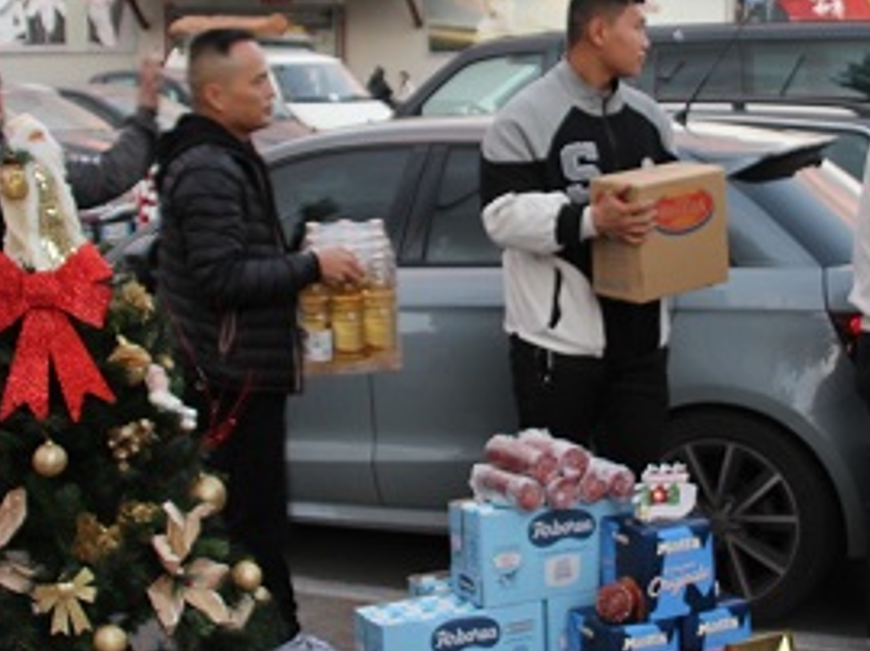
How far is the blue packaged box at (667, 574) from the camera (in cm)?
415.6
